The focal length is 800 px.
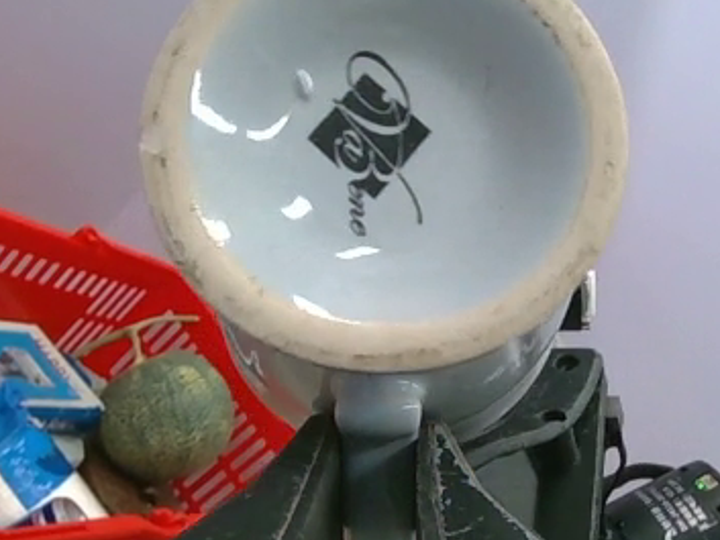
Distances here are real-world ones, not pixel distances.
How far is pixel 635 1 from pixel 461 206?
0.754 metres

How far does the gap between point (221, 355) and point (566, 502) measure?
0.632 meters

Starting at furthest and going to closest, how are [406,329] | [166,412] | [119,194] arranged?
[119,194] → [166,412] → [406,329]

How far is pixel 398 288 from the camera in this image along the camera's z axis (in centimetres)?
10.1

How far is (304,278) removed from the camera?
0.100 metres

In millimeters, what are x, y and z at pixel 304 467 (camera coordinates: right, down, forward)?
(-8, 29, 114)

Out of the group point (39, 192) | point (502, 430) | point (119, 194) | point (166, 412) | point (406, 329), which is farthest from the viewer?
point (119, 194)

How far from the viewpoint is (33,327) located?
75.1 cm

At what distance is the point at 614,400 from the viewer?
0.272m

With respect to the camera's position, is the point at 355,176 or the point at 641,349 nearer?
the point at 355,176

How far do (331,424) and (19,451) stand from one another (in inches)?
19.34

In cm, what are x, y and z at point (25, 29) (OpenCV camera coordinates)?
(-27.7, -19.9, 69.1)

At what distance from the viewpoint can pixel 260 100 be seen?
0.343 ft

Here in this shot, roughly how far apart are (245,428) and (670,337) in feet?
1.366

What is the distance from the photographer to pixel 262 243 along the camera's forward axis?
0.330ft

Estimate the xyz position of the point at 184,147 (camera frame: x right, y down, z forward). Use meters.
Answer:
(-0.021, -0.015, 0.100)

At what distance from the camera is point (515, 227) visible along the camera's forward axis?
0.349 ft

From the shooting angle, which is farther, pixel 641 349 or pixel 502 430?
pixel 641 349

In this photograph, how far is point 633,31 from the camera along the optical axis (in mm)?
764

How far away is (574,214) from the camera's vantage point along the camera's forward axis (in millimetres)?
105

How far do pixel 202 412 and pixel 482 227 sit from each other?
2.070ft

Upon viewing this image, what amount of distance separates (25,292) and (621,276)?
1.764 feet

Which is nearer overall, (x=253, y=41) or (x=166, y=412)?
(x=253, y=41)
